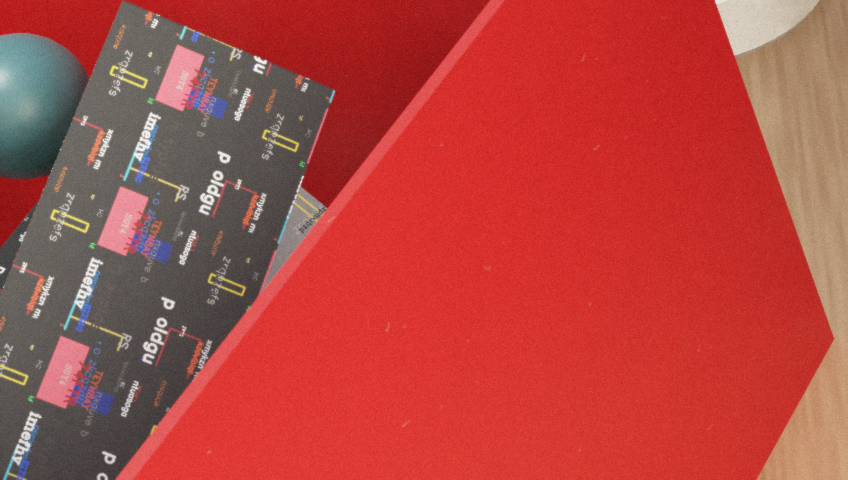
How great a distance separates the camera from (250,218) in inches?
27.64

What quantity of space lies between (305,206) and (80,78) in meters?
0.09

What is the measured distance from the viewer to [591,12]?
2.239ft

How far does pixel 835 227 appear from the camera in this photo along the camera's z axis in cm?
87.3

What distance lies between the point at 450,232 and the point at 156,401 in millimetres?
109

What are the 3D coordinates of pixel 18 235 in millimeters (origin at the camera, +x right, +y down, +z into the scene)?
(-142, -2, 806)

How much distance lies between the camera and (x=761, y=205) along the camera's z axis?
2.540ft

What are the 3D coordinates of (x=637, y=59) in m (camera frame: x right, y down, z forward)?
(0.066, -0.055, 0.705)

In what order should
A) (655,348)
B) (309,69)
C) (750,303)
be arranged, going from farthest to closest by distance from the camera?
(309,69) → (750,303) → (655,348)

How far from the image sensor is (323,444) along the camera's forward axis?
1.942 feet

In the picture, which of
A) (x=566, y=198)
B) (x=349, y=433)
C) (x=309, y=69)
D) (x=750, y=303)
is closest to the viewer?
(x=349, y=433)

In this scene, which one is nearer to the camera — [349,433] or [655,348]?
[349,433]

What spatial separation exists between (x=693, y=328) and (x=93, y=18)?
296mm

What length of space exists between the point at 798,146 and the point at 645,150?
225mm

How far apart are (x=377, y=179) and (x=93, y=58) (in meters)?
0.35

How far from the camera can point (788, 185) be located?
2.966 feet

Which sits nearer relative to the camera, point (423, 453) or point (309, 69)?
point (423, 453)

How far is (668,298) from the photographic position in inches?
28.67

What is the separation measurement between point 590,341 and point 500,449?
0.177 ft

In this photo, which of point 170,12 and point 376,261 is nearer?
point 376,261

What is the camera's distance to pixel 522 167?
65.8 centimetres

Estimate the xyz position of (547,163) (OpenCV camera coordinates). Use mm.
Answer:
(36, -22, 668)

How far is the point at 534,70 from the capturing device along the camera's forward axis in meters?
0.66
